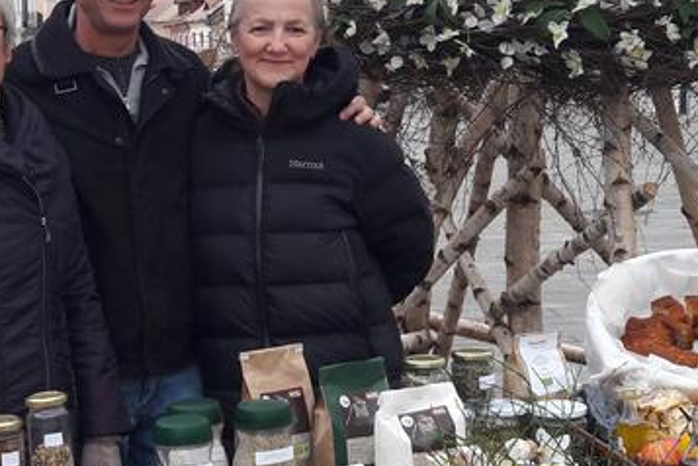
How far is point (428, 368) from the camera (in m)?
2.605
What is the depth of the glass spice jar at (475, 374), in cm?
264.6
